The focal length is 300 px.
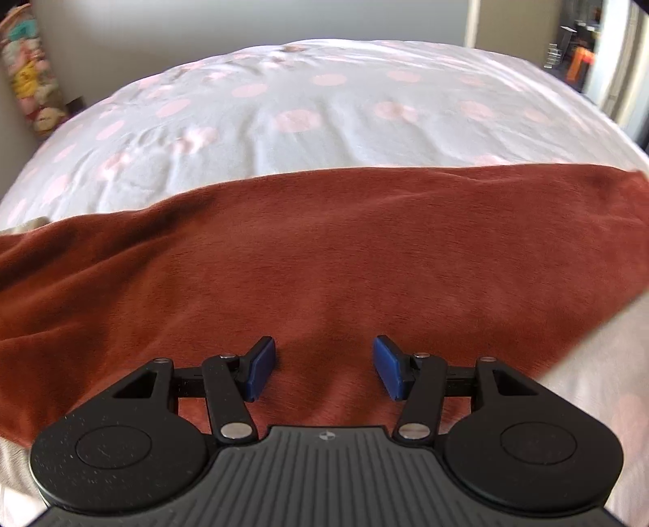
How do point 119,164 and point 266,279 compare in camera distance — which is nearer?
point 266,279

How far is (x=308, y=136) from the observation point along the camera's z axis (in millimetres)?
368

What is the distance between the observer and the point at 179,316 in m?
0.20

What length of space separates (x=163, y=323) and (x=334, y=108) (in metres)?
0.38

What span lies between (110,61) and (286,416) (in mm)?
1876

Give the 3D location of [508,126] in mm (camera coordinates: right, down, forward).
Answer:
(298, -241, 391)

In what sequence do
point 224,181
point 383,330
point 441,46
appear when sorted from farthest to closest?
point 441,46
point 224,181
point 383,330

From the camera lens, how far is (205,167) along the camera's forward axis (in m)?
0.34

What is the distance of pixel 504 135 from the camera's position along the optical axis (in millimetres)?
372

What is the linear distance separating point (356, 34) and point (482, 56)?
0.85 meters

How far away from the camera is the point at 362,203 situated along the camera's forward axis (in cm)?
25.0

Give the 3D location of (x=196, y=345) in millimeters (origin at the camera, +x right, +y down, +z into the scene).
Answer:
(-84, 47, 181)

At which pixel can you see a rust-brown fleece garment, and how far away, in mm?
(325, 251), 223 mm

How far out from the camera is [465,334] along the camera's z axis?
0.566ft

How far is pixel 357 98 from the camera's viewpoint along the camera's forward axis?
435mm

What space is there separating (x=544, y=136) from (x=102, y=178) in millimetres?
718

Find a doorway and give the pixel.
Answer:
(588, 61)

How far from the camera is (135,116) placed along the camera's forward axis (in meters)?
0.48

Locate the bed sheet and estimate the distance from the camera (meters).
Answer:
(325,101), 0.431 meters
